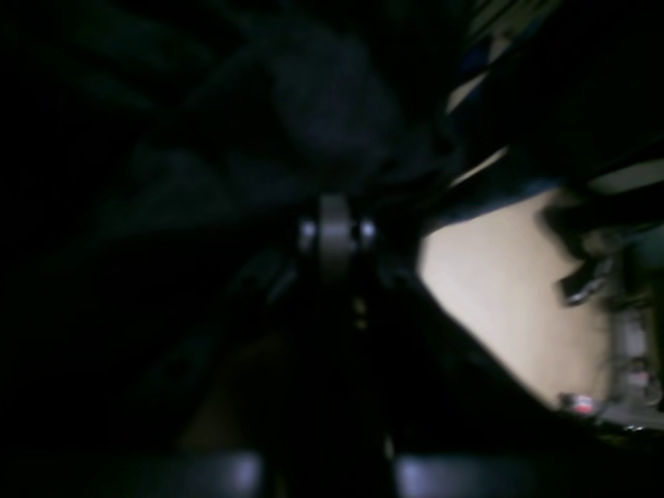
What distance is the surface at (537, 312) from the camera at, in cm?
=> Roughly 136.7 centimeters.
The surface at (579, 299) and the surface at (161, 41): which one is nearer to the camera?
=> It's the surface at (161, 41).
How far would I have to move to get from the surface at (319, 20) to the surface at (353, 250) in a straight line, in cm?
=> Roughly 14.3 centimeters in a straight line.
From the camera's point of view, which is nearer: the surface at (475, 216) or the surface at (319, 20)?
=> Should be the surface at (319, 20).
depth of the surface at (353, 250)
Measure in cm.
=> 10.4 centimeters from the camera.
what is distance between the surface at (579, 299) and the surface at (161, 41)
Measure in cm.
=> Somewhere around 170.7 centimeters.
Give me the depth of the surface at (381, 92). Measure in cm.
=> Around 19.4 centimeters.
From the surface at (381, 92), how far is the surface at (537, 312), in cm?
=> It comes to 141.6 centimeters.
